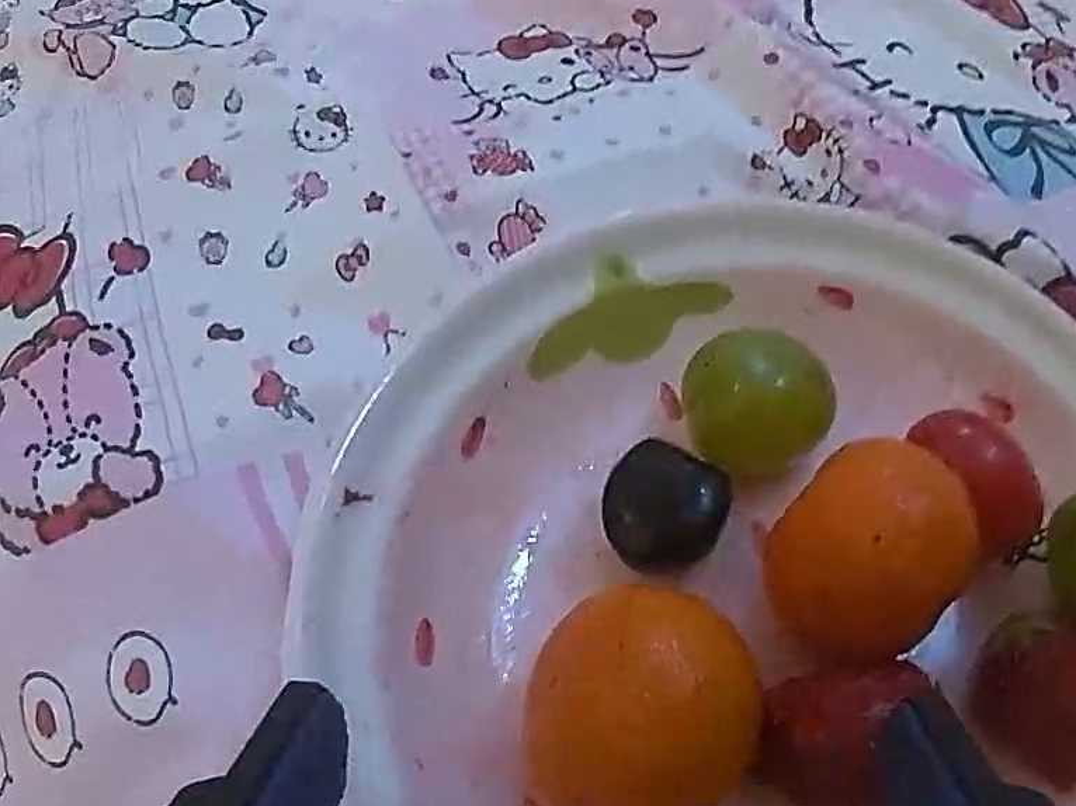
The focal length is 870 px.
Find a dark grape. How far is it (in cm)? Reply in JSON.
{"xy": [666, 504], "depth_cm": 16.7}
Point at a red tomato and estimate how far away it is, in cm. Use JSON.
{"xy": [982, 462], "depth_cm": 16.9}
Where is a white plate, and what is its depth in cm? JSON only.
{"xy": [467, 361], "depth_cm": 17.8}
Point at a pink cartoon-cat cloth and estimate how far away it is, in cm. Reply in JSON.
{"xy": [45, 277], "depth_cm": 18.4}
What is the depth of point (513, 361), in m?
0.18
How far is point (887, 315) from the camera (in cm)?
20.0
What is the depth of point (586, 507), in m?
0.18
